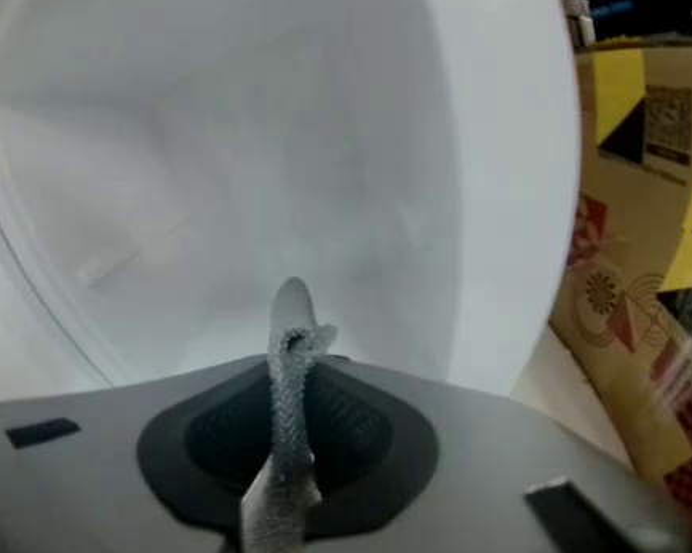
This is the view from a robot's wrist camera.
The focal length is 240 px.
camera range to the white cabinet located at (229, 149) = 18.7 centimeters.
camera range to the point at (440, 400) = 7.4 centimeters.
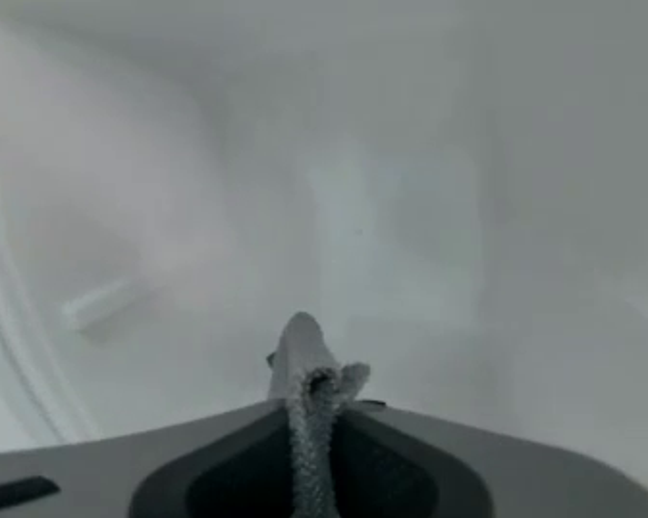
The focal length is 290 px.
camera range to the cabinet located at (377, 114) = 17.5 centimeters.
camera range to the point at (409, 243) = 19.4 centimeters.
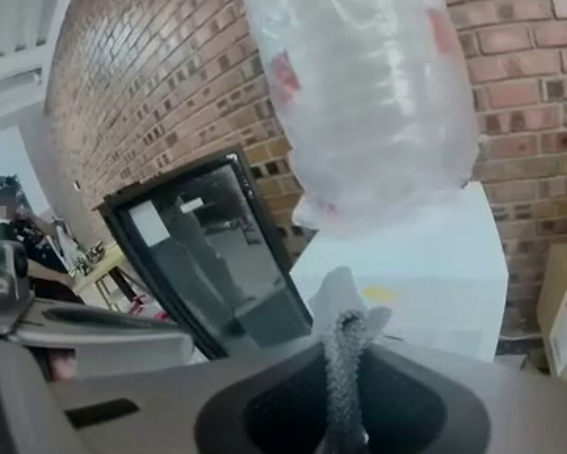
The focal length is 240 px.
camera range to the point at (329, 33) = 18.5 centimeters.
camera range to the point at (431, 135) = 21.7 centimeters.
